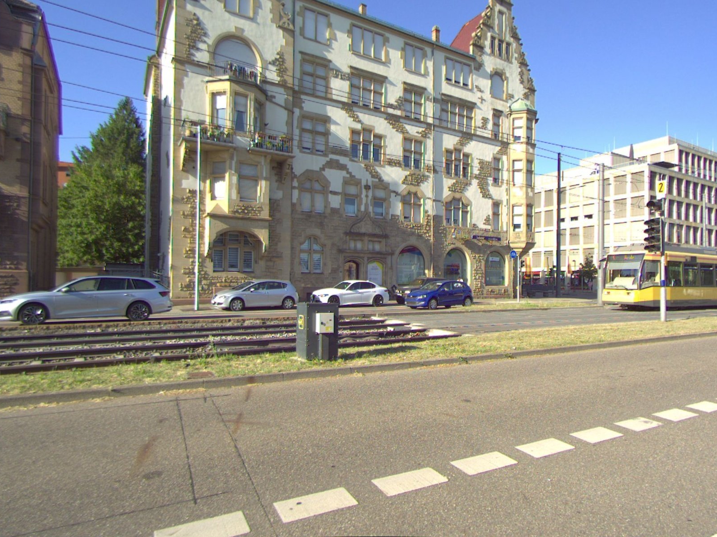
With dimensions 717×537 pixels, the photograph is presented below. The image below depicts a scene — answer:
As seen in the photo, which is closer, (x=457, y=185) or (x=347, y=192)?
(x=347, y=192)

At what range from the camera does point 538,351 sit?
8.08 metres

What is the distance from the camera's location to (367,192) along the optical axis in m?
30.0

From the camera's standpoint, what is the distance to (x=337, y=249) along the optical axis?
28822 mm

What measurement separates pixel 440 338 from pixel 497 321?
525 centimetres

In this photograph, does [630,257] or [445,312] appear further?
[630,257]

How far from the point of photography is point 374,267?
3069 cm

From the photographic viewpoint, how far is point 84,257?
44363 millimetres

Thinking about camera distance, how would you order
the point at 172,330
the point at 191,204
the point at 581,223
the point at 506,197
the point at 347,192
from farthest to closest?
the point at 581,223, the point at 506,197, the point at 347,192, the point at 191,204, the point at 172,330

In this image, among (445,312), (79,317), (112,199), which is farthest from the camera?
(112,199)

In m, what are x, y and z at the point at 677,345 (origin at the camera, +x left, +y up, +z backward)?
(-6.72, -1.55, -8.98)

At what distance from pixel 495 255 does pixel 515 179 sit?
639 cm

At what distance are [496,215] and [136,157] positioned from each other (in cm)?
3895

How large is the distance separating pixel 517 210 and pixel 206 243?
81.9 ft

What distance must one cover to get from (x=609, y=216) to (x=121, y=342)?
78.4 meters

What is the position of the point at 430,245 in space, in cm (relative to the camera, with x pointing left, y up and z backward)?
(-540, 163, -3253)

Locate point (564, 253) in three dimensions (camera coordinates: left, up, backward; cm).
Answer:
(-3552, 240, -7438)

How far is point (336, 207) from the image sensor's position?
94.6 ft

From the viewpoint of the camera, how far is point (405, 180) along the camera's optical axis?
31479 millimetres

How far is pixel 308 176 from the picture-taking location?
92.3ft

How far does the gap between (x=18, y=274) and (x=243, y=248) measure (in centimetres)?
1039

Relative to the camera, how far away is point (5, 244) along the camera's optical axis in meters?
20.6

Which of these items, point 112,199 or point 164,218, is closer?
point 164,218
